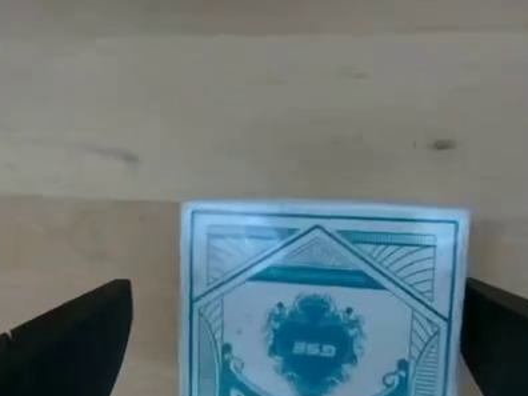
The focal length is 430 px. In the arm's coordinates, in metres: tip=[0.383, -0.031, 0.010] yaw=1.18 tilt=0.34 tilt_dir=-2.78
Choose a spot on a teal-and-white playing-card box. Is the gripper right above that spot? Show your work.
Teal-and-white playing-card box: at (323, 332)
Where the gripper would land: (288, 294)
Error right in the image ≈ 0.010 m
Error up in the image ≈ -0.004 m
Image right, in the arm's axes = (cos(yaw), sin(yaw)) = (cos(1.18), sin(1.18)) = (0.381, 0.925)
Image up, in the arm's axes = (-sin(yaw), cos(yaw)) = (-0.925, 0.381)
Move = error right × image right + error up × image up = 0.010 × (0.381, 0.925) + (-0.004) × (-0.925, 0.381) = (0.008, 0.008) m
Goal = tip + move = (0.383, -0.031) + (0.008, 0.008) = (0.391, -0.023) m
Length of the move = √(0.008² + 0.008²) = 0.011 m
Lined up (within 0.02 m)? 0.011 < 0.02, so yes
